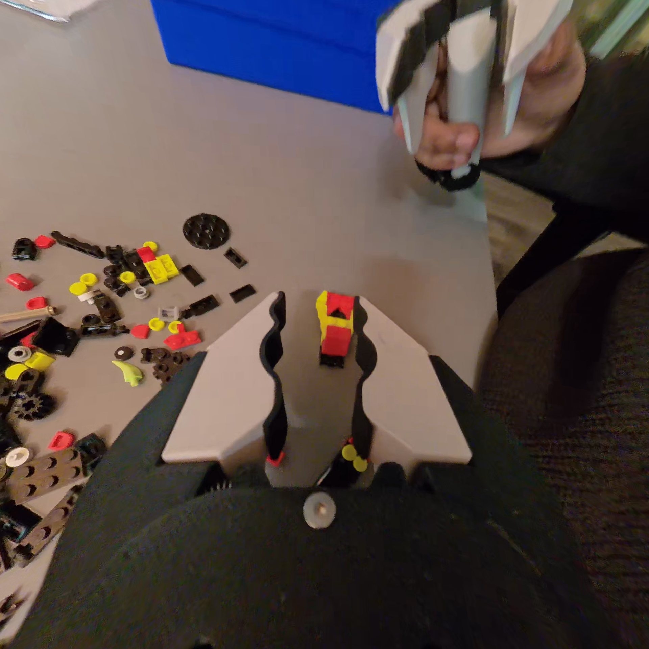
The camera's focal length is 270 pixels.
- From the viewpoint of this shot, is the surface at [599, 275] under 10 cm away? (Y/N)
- N
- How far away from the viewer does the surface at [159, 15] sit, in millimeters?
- 247 mm
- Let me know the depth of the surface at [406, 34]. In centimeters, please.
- 10.8 cm
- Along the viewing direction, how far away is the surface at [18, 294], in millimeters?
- 155 mm
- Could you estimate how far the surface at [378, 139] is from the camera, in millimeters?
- 313 mm
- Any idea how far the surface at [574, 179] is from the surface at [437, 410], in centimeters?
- 27.7 cm
